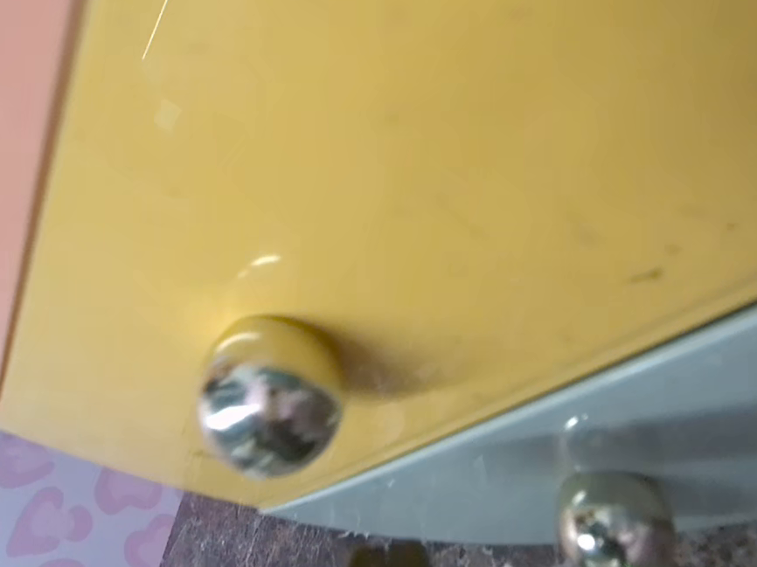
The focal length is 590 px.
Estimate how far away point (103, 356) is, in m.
0.103
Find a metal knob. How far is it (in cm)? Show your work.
Location: (271, 402)
Edge pixels: (252, 476), (291, 320)
Size in the image = sqrt((291 - 252)**2 + (476 - 320)**2) = 161 px
Physical size ~ 2.1 cm
Depth = focal length * physical size / size in the image = 590 * 2.1 / 161 = 7.7 cm
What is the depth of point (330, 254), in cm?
6.8
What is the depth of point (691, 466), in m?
0.110
